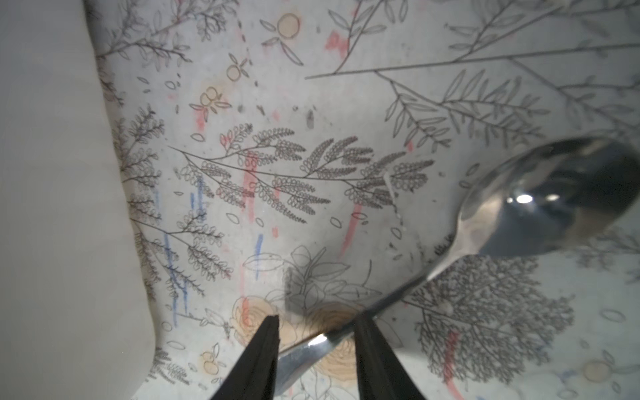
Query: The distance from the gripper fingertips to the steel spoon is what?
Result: 9.1 centimeters
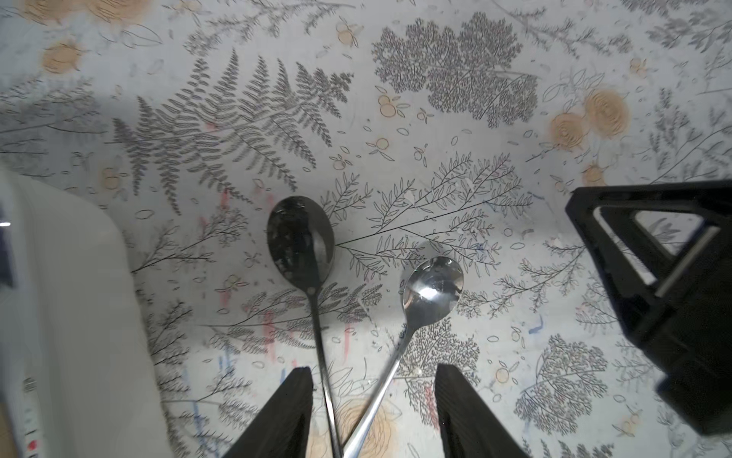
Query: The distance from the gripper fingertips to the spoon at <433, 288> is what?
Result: 8.4 centimeters
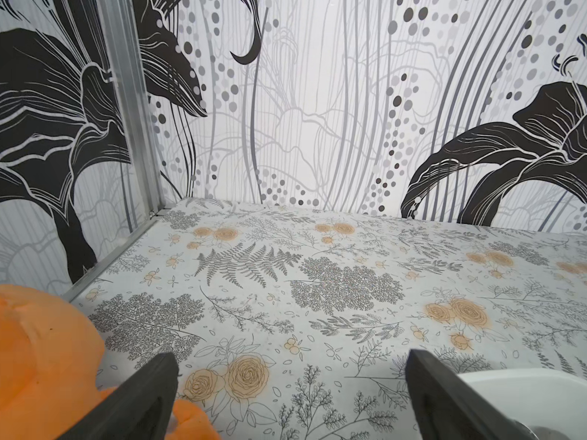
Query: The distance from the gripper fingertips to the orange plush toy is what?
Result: 17.8 centimeters
